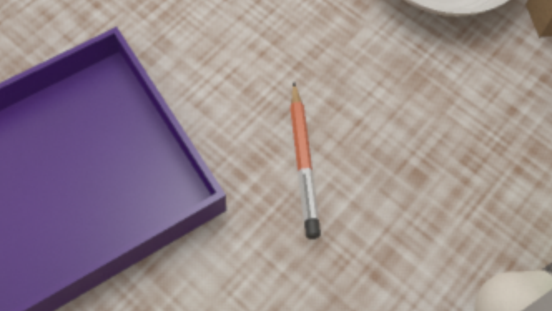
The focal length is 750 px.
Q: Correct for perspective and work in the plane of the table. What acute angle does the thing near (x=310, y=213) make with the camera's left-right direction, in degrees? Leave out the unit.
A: 84
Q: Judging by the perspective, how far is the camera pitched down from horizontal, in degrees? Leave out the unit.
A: 65
